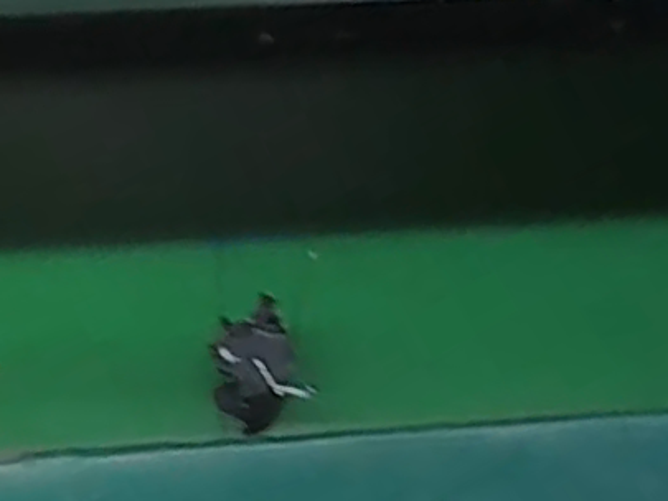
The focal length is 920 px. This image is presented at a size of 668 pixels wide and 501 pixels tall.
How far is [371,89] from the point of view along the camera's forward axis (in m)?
0.708

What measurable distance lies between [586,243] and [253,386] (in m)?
0.234

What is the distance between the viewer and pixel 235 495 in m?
0.469

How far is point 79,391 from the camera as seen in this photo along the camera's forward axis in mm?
546

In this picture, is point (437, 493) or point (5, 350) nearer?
point (437, 493)

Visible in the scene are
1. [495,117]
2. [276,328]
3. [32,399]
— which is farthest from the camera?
[495,117]

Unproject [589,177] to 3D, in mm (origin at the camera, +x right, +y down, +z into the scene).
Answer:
(181, -52, 655)

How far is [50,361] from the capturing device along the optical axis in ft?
1.780

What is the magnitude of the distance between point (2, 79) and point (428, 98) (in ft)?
1.156

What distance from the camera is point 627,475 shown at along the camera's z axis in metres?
0.484

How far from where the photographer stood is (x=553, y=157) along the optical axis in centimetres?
64.7

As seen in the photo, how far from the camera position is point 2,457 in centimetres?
48.0

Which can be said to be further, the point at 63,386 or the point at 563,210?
the point at 563,210

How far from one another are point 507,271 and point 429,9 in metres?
0.205

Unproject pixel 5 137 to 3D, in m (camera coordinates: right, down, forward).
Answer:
(-0.278, -0.096, 0.770)

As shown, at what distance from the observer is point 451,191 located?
706 millimetres

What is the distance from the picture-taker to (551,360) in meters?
0.564

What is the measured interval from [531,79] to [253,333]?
296mm

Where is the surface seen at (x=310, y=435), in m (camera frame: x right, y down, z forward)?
(-0.013, 0.101, 0.497)

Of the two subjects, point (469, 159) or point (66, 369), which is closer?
point (66, 369)

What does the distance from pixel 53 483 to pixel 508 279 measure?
0.936 ft

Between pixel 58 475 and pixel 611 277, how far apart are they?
1.117ft

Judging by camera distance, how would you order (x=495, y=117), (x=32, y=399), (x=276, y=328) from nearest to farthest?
(x=276, y=328) < (x=32, y=399) < (x=495, y=117)
